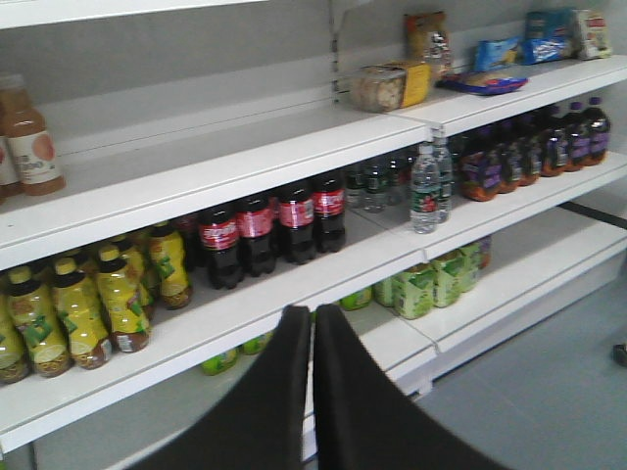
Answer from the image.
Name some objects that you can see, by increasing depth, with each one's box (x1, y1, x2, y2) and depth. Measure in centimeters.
1. yellow mustard bottle: [9, 265, 72, 377]; 78.9 cm
2. brown sauce bottle: [0, 74, 66, 196]; 79.9 cm
3. yellow mustard bottle: [52, 258, 112, 369]; 80.1 cm
4. yellow mustard bottle: [97, 245, 151, 352]; 86.2 cm
5. yellow mustard bottle: [111, 234, 155, 319]; 87.0 cm
6. yellow mustard bottle: [149, 221, 192, 309]; 93.1 cm
7. cola bottle: [198, 203, 244, 289]; 97.8 cm
8. cola bottle: [236, 192, 275, 277]; 100.7 cm
9. cola bottle: [278, 179, 315, 264]; 103.5 cm
10. cola bottle: [312, 169, 346, 253]; 107.2 cm
11. clear water bottle: [433, 130, 453, 223]; 112.7 cm
12. clear water bottle: [410, 143, 440, 234]; 116.6 cm
13. clear water bottle: [363, 155, 389, 213]; 129.4 cm
14. clear water bottle: [386, 150, 408, 206]; 131.6 cm
15. clear water bottle: [344, 163, 365, 209]; 131.8 cm
16. blue snack bag: [473, 36, 520, 71]; 140.3 cm
17. dark juice bottle: [562, 102, 590, 171]; 140.6 cm
18. dark juice bottle: [583, 97, 611, 165]; 142.7 cm
19. blue snack bag: [522, 37, 572, 65]; 145.9 cm

